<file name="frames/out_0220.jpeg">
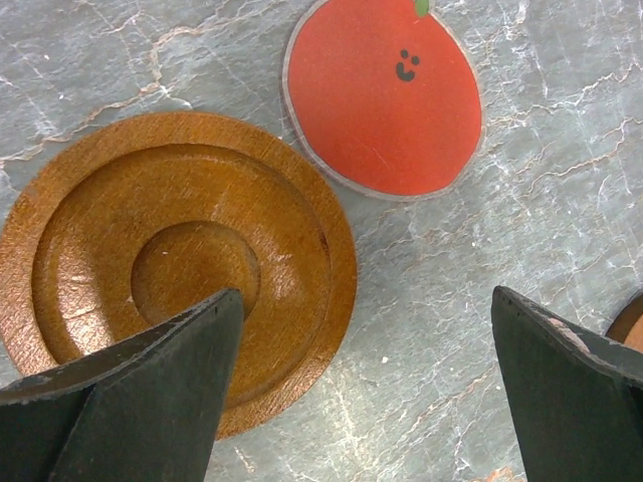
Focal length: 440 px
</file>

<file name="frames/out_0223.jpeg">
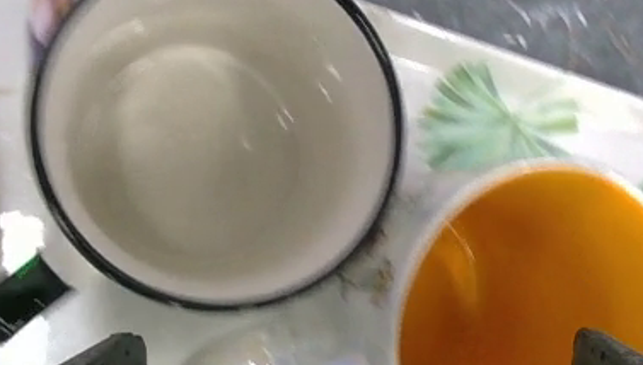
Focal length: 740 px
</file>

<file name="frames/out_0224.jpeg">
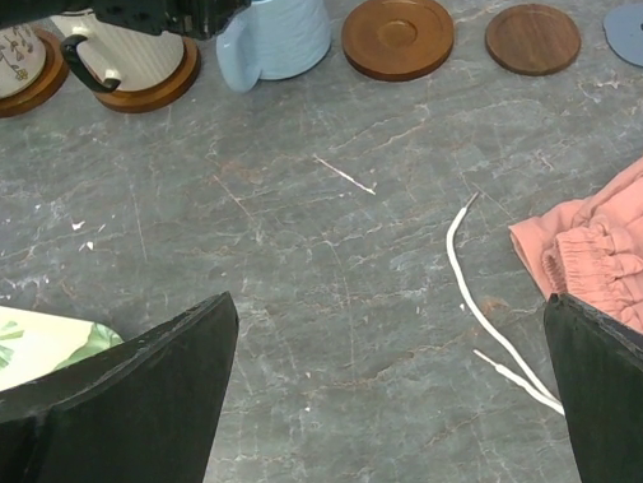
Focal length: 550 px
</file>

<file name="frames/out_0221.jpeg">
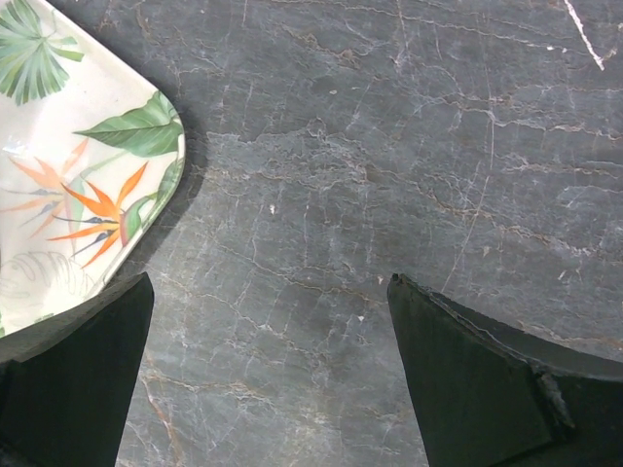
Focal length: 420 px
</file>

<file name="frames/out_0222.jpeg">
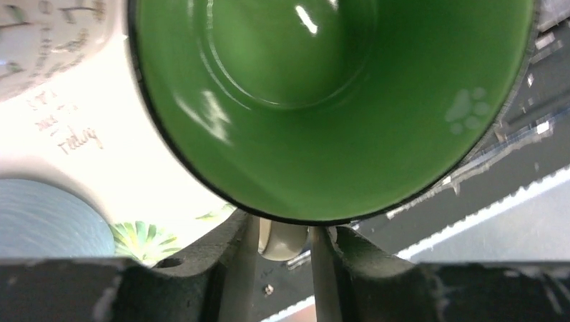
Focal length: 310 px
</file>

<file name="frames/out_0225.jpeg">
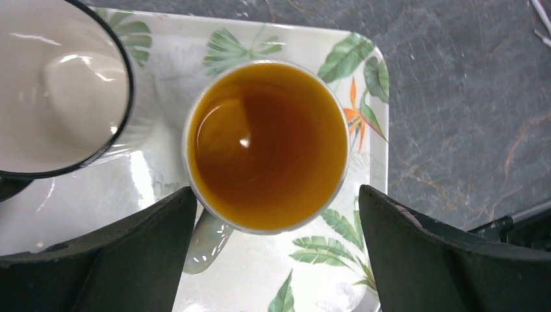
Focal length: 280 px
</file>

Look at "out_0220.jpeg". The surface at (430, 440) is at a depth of 0.189 m.
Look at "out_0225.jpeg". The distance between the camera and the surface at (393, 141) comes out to 0.310 m.
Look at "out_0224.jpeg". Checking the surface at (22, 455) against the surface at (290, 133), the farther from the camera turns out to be the surface at (290, 133).
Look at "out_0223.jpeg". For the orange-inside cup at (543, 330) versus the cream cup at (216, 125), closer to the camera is the orange-inside cup.
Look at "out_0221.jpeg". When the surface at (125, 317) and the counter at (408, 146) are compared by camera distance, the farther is the counter at (408, 146).
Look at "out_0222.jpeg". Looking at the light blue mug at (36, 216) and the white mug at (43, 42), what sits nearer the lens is the white mug.
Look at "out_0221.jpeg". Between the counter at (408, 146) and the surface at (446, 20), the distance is 0.071 m.
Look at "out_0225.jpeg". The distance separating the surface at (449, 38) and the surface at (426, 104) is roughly 0.082 m.
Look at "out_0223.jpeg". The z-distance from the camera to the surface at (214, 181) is 0.272 m.
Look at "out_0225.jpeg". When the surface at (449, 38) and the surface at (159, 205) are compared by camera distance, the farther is the surface at (449, 38).
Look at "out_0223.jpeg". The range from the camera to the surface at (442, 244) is 0.285 m.
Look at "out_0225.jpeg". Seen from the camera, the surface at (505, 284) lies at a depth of 0.053 m.
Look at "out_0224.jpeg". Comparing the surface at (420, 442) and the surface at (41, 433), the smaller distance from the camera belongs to the surface at (41, 433).
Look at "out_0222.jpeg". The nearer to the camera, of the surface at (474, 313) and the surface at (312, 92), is the surface at (474, 313).
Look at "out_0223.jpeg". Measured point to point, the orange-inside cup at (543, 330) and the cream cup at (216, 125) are 0.136 m apart.
